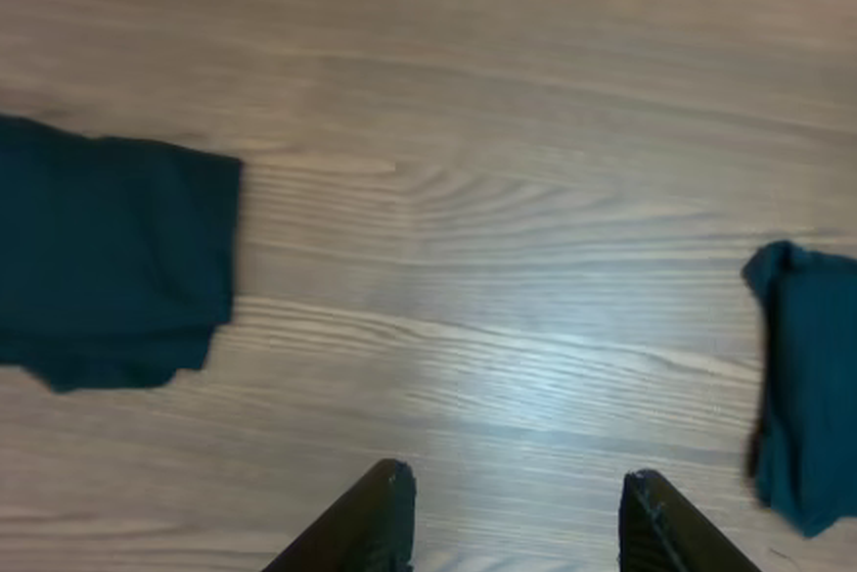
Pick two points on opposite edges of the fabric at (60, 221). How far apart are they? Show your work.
True size: about 16.4 cm
Edge pixels: (34, 372), (75, 136)
Apparent size = sqrt((75 - 34)^2 + (372 - 136)^2) = 240 px
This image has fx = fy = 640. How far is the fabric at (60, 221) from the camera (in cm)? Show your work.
Depth = focal length * true size / apparent size = 640 * 16.4 / 240 = 43.7 cm
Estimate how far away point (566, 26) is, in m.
0.552
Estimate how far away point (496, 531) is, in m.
0.457
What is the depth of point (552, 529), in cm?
46.2
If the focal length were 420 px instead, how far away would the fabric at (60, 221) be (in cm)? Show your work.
Depth = focal length * true size / apparent size = 420 * 16.4 / 240 = 28.7 cm
